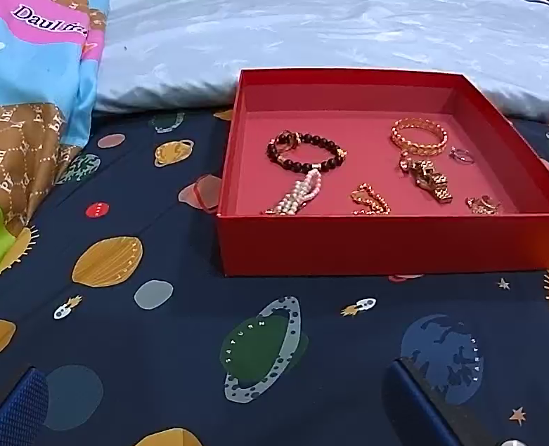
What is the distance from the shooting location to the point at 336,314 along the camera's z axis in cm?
24.5

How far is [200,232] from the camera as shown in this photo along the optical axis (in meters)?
0.304

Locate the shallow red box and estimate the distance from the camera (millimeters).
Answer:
(394, 244), 249 millimeters

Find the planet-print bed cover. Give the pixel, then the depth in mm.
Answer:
(211, 381), 212 mm

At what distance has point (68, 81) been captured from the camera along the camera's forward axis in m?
0.392

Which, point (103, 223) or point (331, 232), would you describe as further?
point (103, 223)

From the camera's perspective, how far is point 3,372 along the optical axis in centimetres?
20.7

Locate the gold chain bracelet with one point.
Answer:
[419,137]

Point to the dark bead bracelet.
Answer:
[306, 151]

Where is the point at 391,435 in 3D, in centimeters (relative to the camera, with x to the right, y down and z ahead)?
(6.0, 10.2, 18.8)

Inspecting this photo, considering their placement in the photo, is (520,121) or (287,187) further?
(520,121)

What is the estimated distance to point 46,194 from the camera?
35.3 centimetres

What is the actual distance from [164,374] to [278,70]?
0.318m

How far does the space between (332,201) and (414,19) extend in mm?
504

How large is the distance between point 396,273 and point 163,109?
332 millimetres

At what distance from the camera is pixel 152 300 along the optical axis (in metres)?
0.256

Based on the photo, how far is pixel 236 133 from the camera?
1.142ft

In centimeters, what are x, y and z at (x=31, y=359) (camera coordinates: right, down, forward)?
(-14.0, 8.1, 21.6)

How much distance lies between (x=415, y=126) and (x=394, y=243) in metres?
0.216

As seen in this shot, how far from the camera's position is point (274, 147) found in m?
0.379

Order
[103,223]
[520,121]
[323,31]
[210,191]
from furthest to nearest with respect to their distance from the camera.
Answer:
[323,31] > [520,121] > [210,191] > [103,223]

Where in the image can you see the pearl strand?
[296, 199]
